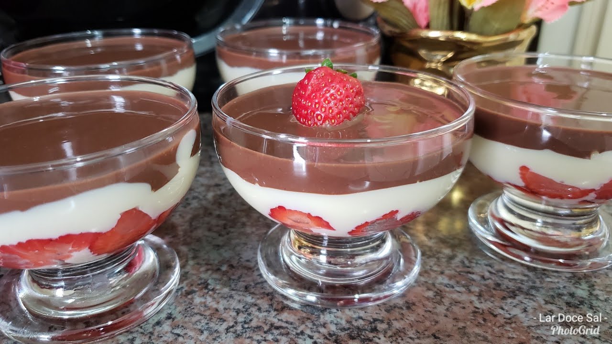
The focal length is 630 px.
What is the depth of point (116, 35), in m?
0.39
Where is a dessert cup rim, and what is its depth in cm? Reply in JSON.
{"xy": [345, 141], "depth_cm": 22.3}
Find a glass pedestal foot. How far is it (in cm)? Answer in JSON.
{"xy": [339, 266], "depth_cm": 27.2}
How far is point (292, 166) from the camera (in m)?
0.23
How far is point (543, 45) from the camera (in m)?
0.42
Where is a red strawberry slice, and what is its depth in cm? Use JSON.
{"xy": [550, 186], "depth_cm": 26.6}
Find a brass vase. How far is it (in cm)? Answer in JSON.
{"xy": [448, 47], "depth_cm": 35.1}
